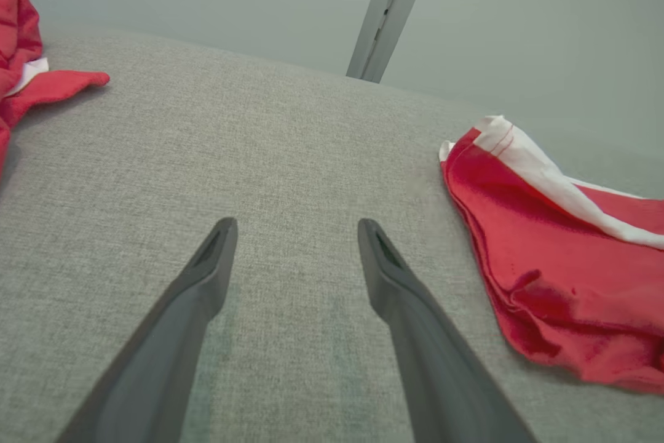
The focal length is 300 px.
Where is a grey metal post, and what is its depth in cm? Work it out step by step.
Location: (378, 37)
Opposite edges: (360, 30), (396, 43)
Span in pixels = √((396 − 360)² + (43 − 30)²) = 38 px
True span ≈ 7.4 cm
Depth = focal length × true span ÷ span in pixels = 300 × 7.4 ÷ 38 = 58.4 cm
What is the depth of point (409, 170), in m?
0.207
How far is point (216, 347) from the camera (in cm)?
11.2
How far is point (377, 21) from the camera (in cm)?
53.4
